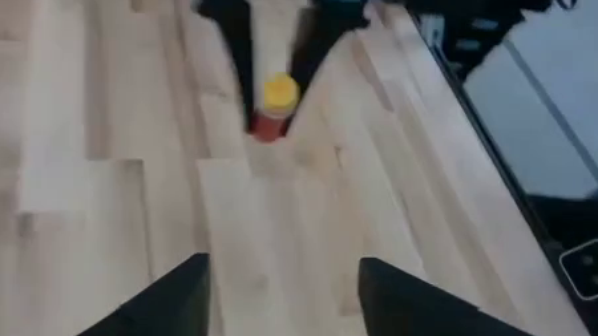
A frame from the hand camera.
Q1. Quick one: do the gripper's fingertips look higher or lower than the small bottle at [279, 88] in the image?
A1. lower

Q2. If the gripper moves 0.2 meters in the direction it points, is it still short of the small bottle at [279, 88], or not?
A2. nope

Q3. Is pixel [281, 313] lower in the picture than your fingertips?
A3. yep

